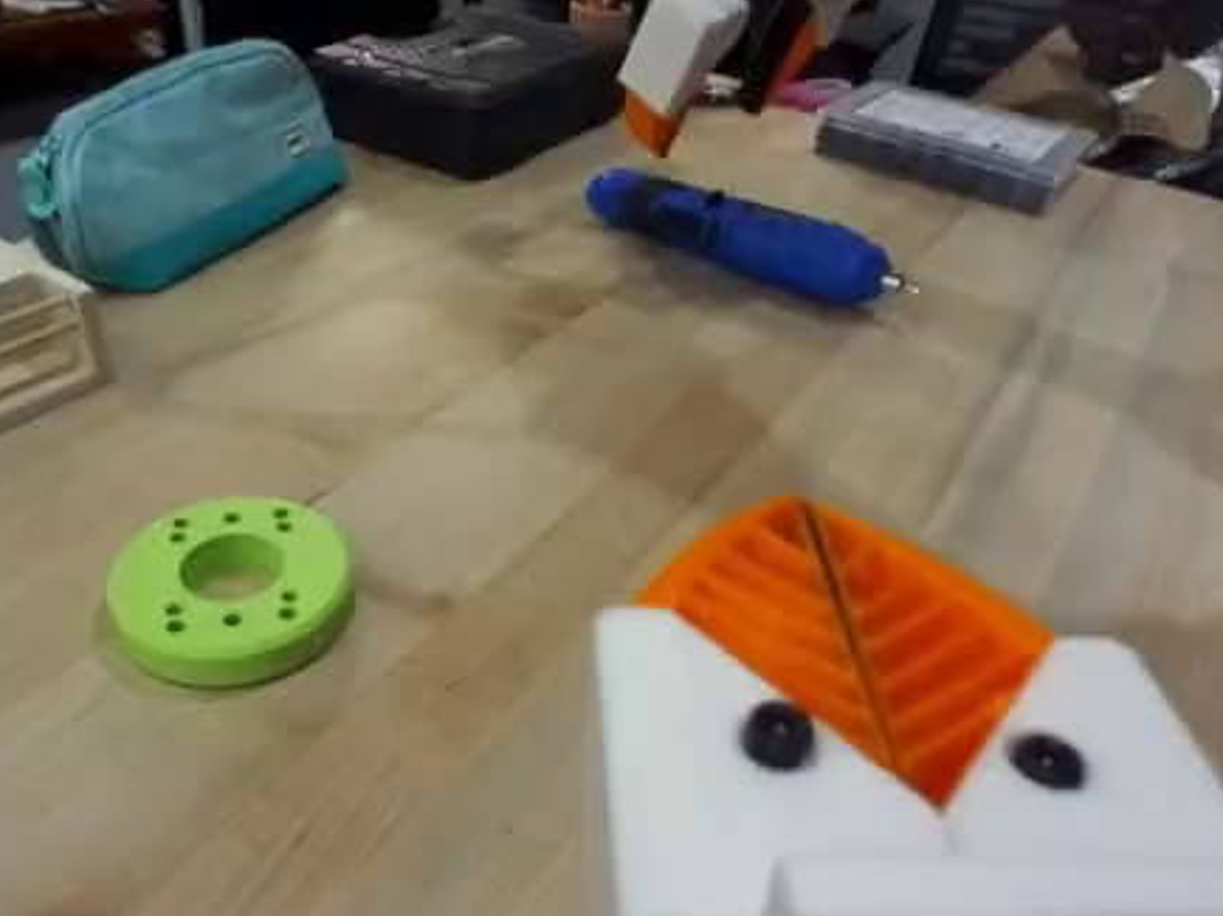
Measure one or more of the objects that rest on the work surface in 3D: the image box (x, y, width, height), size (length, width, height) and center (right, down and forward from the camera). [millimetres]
green plastic ring: [107, 499, 248, 189]; [83, 83, 20]; [-142, 52, 376] mm

